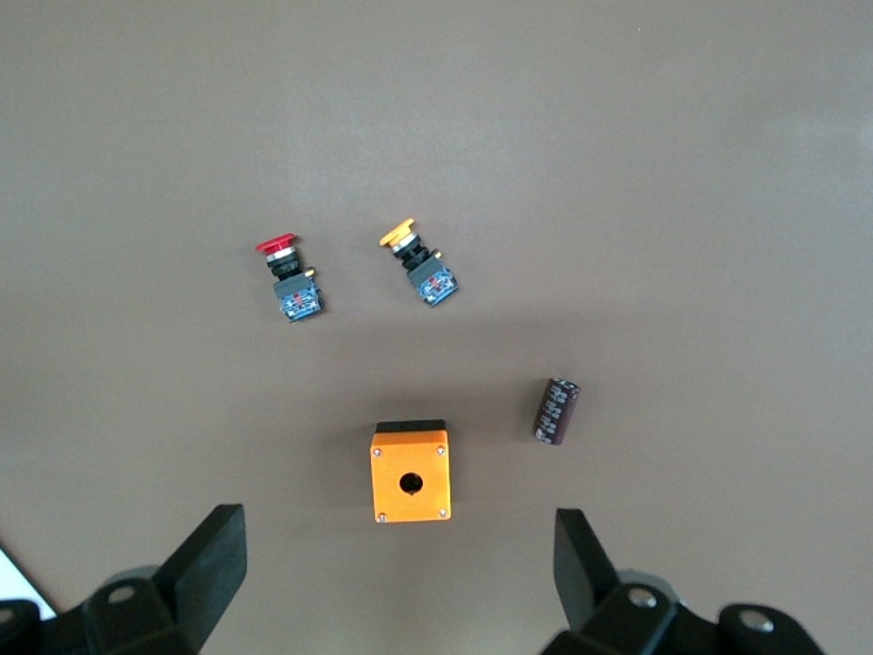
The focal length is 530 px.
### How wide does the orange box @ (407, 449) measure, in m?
0.071 meters

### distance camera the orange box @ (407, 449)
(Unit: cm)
48.9 centimeters

